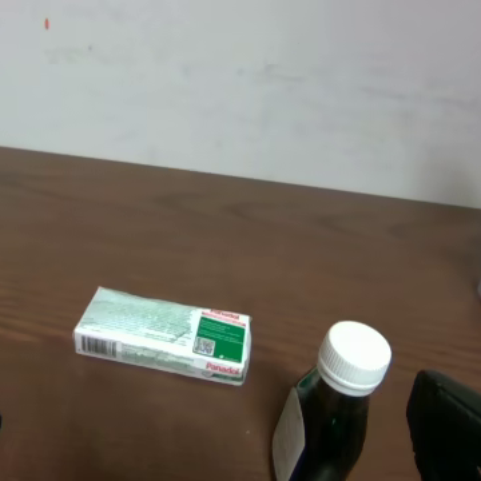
Which side edge of the image, right or left, would the green-and-white box at (150,333) reach if pushed sideways along the longest route out?
Answer:
right
If the frame stays fixed, which way must the picture move to put the white cap at (354,358) in the centre, left or right?
Answer:
left
Would swinging the camera left bring the green-and-white box at (150,333) closer to the middle of the image?
Answer:
yes
